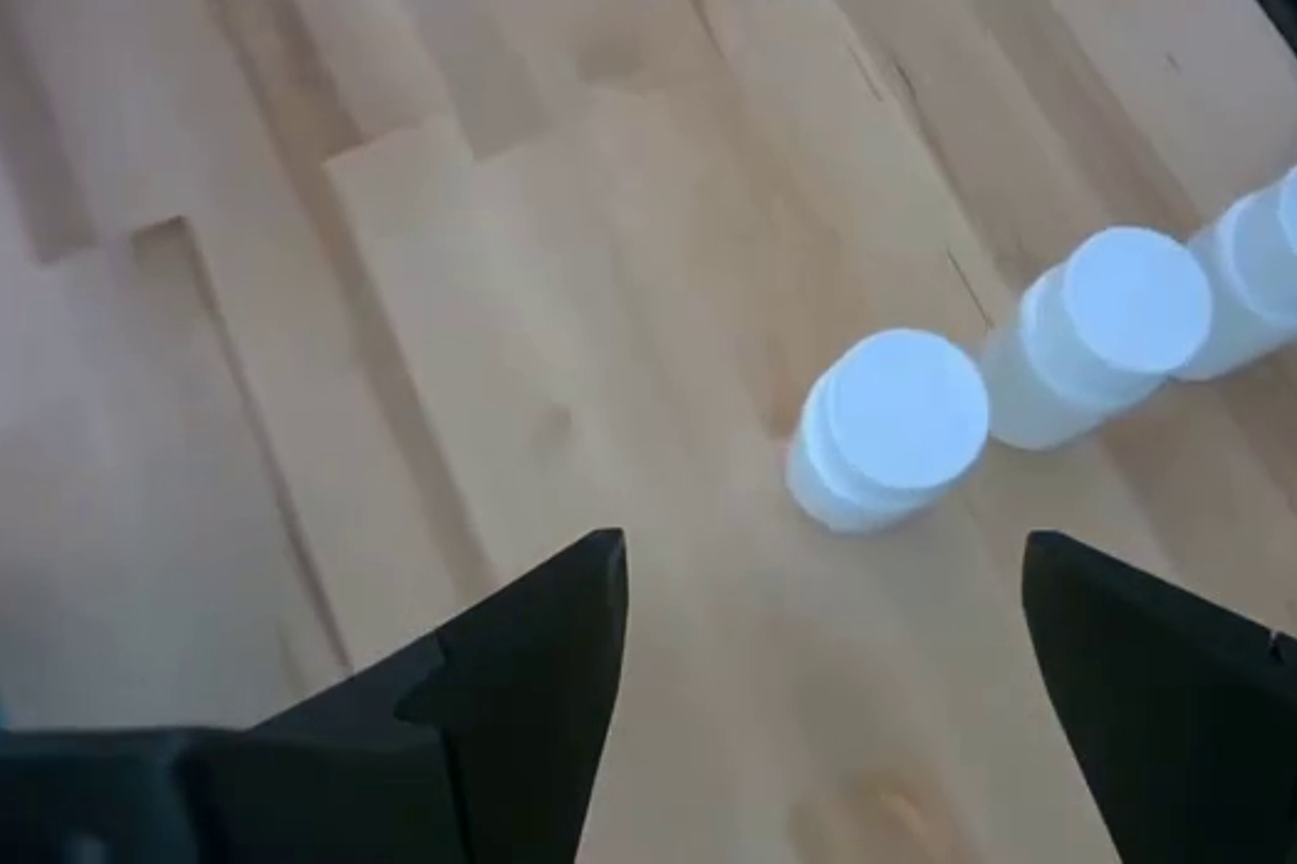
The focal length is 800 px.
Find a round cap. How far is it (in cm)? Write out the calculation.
Position in the image: (907, 394)
Edge pixels: (827, 409), (988, 409)
Size in pixels = 988 - 827 = 161 px
Actual size ≈ 3.5 cm
Distance from the camera = focal length · actual size / size in pixels = 800 · 3.5 / 161 = 17.4 cm
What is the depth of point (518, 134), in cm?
26.8
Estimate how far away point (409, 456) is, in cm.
24.0
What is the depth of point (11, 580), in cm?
22.6
